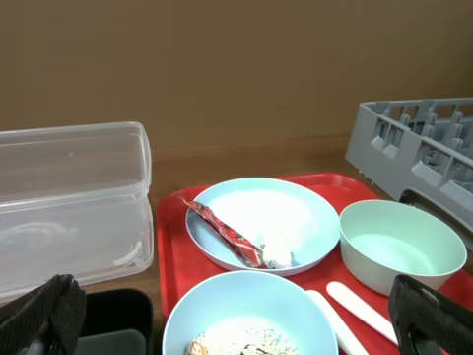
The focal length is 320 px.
In the wrist camera view, aligning the jaws with the blue bowl near (251, 311) takes a move of 1.3 cm right and 14.2 cm down.
The separation between the fingertips and the wrapper measures 27.3 cm.
The axial distance from the jaws to the mint bowl near (399, 248) is 22.3 cm.
The off-center distance of the mint bowl near (399, 248) from the gripper centerline is 18.7 cm right.
